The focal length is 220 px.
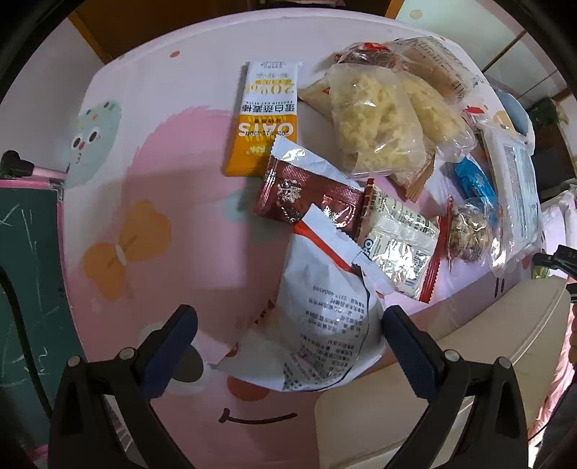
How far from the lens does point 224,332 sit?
0.137 metres

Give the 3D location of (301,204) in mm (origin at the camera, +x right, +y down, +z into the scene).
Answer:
(9, -25, 135)

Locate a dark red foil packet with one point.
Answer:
(307, 191)

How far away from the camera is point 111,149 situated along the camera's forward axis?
0.141 meters

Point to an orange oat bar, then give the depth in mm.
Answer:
(265, 119), 146 mm

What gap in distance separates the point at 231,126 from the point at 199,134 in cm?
2.6

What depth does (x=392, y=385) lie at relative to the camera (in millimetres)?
136

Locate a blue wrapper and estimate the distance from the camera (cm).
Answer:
[472, 180], 14.5 cm

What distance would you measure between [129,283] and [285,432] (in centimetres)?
17.2

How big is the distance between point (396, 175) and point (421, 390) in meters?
0.144

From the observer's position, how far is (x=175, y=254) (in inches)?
5.47

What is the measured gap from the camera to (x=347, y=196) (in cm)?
13.7

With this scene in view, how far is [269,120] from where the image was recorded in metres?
0.146

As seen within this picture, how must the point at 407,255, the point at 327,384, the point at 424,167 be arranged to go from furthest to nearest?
the point at 424,167, the point at 407,255, the point at 327,384

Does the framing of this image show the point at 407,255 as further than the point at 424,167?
No

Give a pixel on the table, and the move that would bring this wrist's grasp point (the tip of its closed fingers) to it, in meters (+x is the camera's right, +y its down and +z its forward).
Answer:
(151, 152), offset (-0.108, -0.109, 0.012)

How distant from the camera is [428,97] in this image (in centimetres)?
14.8

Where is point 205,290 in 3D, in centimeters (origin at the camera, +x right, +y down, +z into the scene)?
(-5.4, 3.0, 13.9)

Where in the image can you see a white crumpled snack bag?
(320, 324)

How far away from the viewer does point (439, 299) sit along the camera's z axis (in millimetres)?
144

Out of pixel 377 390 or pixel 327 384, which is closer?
pixel 327 384

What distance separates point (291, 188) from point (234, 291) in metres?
0.075
